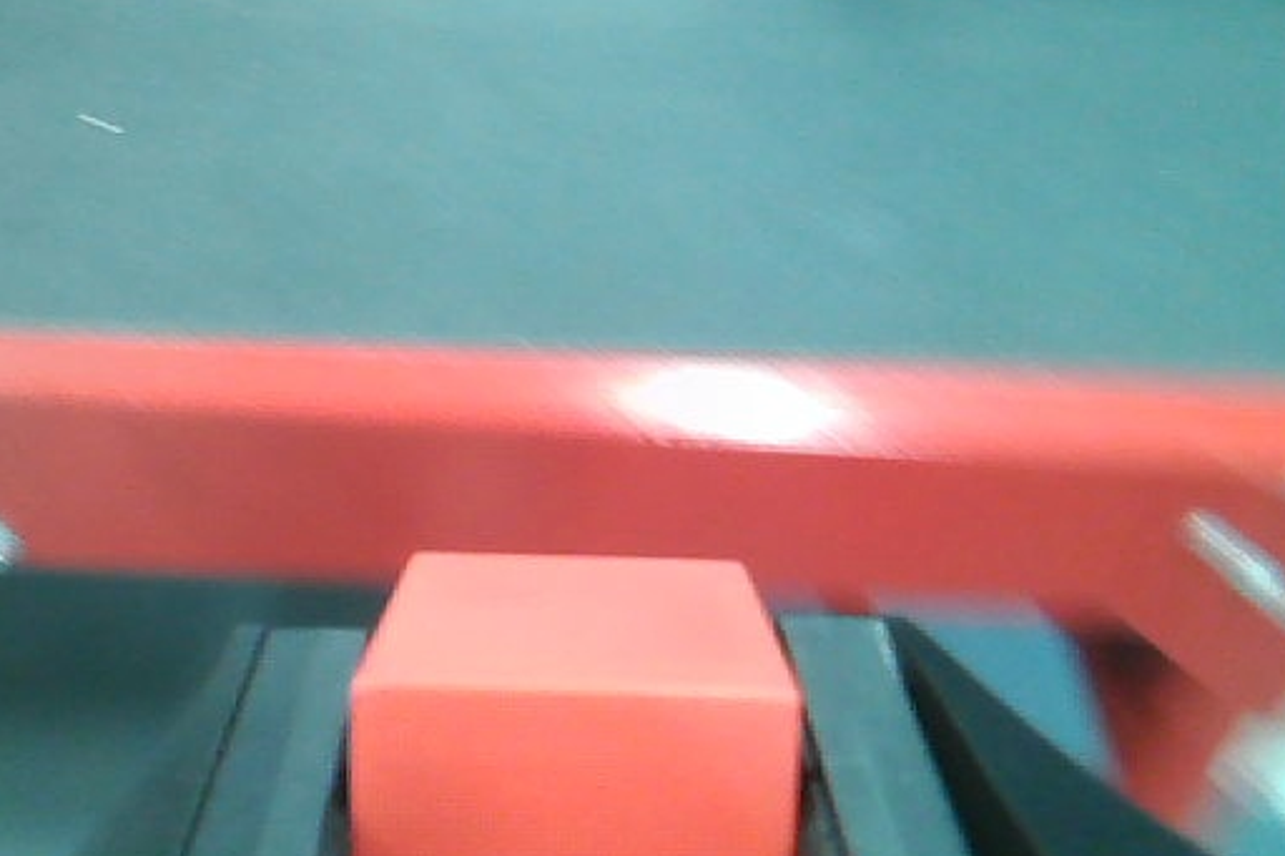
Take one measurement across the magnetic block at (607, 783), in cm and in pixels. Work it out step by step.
True size ≈ 3.2 cm
Edge pixels: (352, 783), (796, 783)
Apparent size = 796 - 352 = 444 px
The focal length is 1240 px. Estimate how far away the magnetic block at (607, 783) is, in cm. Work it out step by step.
Distance from the camera = focal length * true size / apparent size = 1240 * 3.2 / 444 = 8.9 cm
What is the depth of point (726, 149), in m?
0.600
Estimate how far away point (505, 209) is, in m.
0.546
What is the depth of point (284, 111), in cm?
61.6
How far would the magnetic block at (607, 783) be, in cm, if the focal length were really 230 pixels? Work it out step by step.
Distance from the camera = focal length * true size / apparent size = 230 * 3.2 / 444 = 1.7 cm
